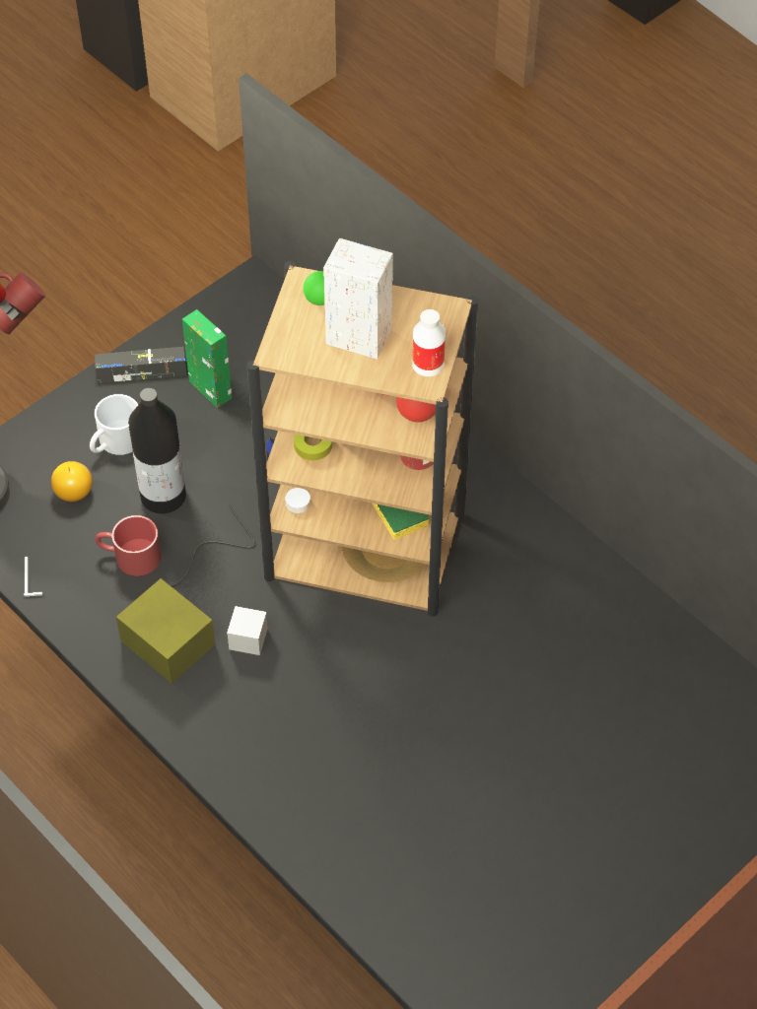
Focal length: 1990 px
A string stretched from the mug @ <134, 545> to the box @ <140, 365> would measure 1.3 feet.
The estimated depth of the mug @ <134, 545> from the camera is 12.3 feet.
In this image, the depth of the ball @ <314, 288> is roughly 10.7 feet.
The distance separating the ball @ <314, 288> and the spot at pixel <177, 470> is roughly 2.1 feet.
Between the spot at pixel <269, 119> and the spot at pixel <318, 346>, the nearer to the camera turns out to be the spot at pixel <318, 346>.
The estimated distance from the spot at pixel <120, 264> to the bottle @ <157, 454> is 5.2 feet.
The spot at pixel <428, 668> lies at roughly 11.8 feet from the camera.
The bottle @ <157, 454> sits 12.0 feet from the camera.
